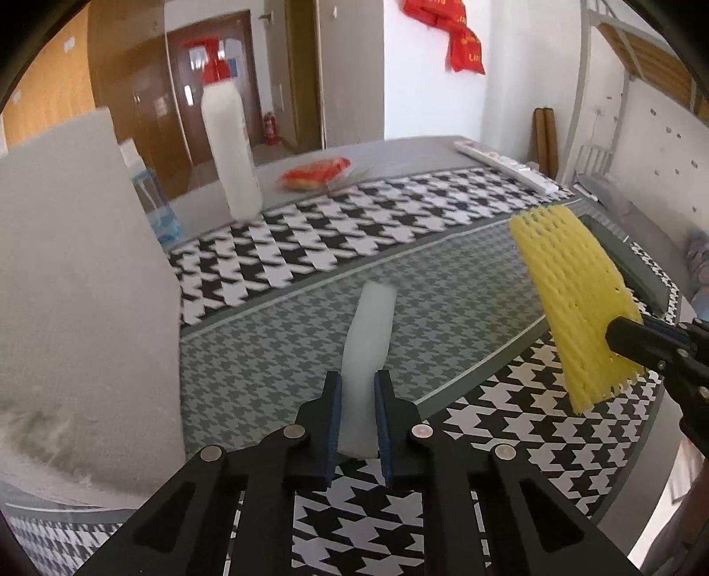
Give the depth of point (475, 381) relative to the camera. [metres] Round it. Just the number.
0.14
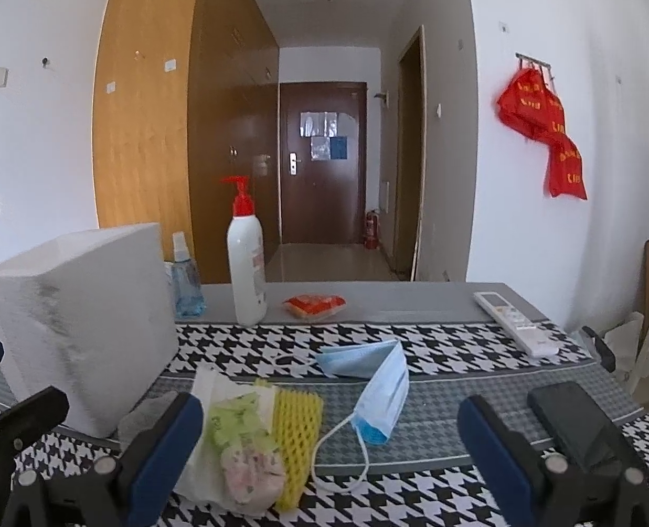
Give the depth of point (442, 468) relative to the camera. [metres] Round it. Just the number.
0.20
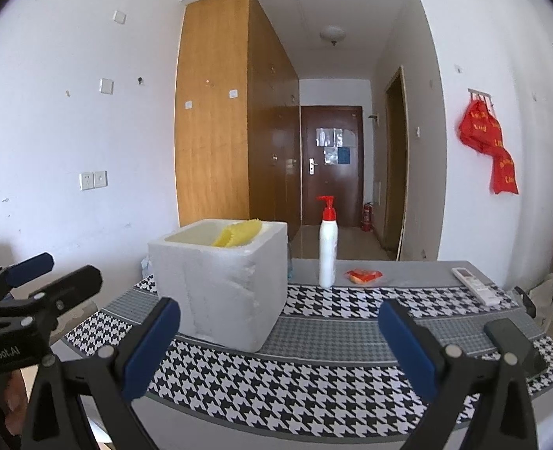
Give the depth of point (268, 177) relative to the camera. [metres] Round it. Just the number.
2.03
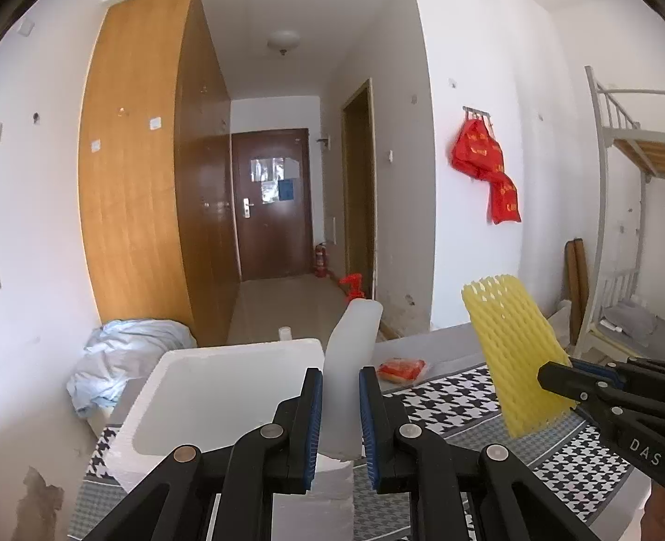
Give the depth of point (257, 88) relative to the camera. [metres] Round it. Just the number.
2.98
